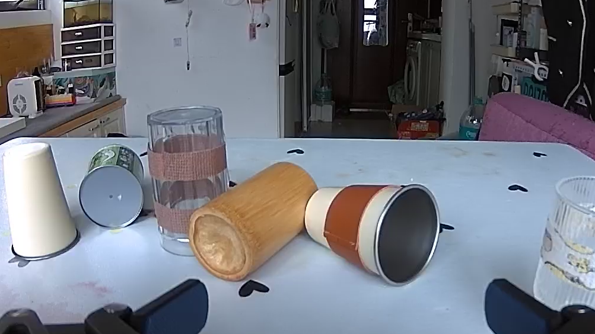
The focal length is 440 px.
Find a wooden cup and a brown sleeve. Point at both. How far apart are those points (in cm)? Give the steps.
Wooden cup: pixel (252, 220), depth ≈ 34.3 cm
Brown sleeve: pixel (347, 224), depth ≈ 35.1 cm
Gap across the image ≈ 7.6 cm
Depth gap = 35.1 − 34.3 = 0.8 cm
Distance = √(gap across the image² + depth gap²) = √(7.6² + 0.8²) = 7.6 cm
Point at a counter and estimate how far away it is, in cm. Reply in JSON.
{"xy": [341, 332], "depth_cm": 29.7}
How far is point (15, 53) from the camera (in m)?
2.091
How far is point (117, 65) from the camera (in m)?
2.560
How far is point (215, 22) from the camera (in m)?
2.494
